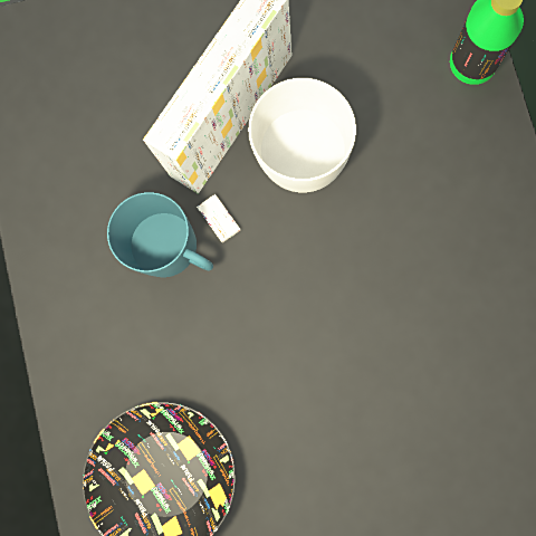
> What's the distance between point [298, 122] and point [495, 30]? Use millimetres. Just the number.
254
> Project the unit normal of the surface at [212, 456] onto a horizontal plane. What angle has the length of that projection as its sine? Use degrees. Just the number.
43
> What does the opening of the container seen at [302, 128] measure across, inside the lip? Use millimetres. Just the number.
116
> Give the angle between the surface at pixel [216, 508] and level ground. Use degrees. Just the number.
48
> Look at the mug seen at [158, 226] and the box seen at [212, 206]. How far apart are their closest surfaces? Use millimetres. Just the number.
19
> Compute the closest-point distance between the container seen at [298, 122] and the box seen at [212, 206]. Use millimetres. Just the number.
65
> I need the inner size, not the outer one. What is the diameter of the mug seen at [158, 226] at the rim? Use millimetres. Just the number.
85
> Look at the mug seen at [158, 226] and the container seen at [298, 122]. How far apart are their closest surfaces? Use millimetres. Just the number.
102
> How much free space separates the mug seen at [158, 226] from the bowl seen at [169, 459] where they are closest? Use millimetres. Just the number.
143
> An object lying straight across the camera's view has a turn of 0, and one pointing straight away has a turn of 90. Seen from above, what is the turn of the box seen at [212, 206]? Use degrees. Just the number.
55
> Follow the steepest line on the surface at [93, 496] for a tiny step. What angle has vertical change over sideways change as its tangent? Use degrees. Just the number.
55
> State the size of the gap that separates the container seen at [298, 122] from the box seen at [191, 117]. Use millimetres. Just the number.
18
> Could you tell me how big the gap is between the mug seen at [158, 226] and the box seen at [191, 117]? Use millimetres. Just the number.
31
